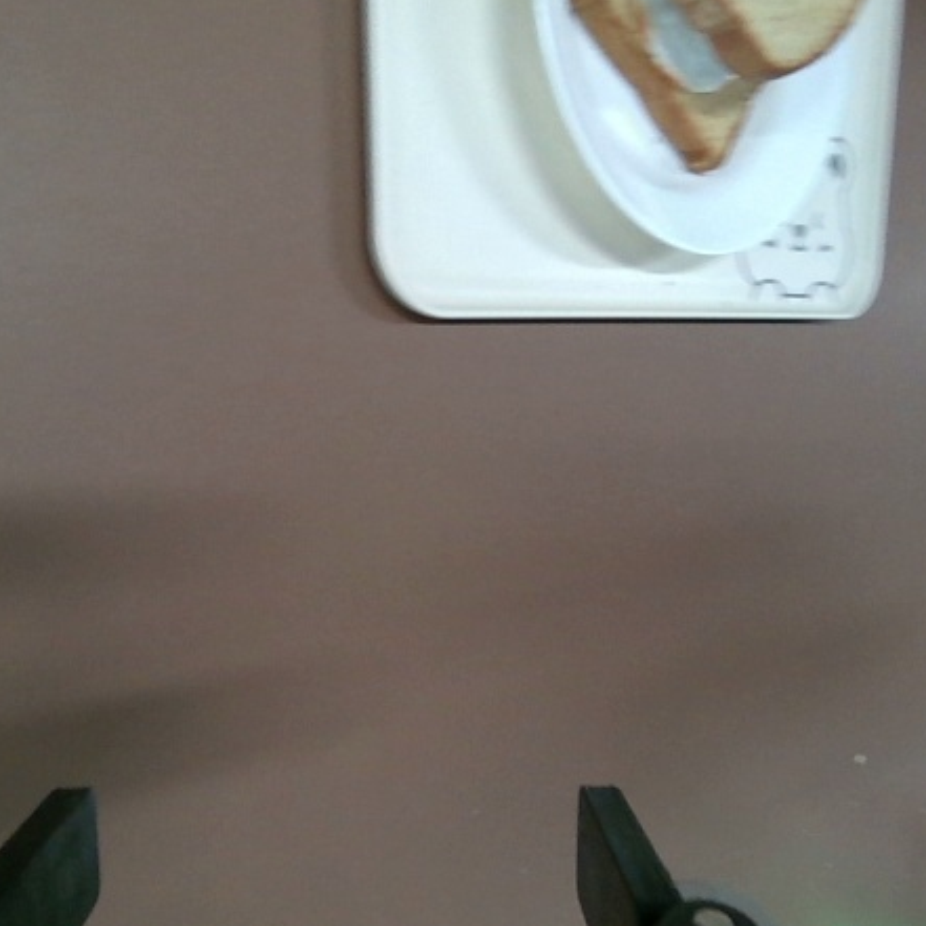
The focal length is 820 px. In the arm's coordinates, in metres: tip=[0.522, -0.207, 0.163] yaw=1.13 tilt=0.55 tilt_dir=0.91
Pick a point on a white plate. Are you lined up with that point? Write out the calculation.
White plate: pixel (727, 208)
Going straight down, the gripper lands at: (134, 589)
Error right in the picture ≈ 0.323 m
Error up in the picture ≈ 0.155 m
Picture right, in the arm's axes = (cos(yaw), sin(yaw)) = (cos(1.13), sin(1.13)) = (0.427, 0.904)
Picture up, in the arm's axes = (-sin(yaw), cos(yaw)) = (-0.904, 0.427)
Move = error right × picture right + error up × picture up = 0.323 × (0.427, 0.904) + 0.155 × (-0.904, 0.427) = (-0.002, 0.358) m
Goal = tip + move = (0.522, -0.207) + (-0.002, 0.358) = (0.520, 0.151) m
Length of the move = √((-0.002)² + 0.358²) = 0.358 m
Lined up (within 0.02 m)? 0.358 ≥ 0.02, so no
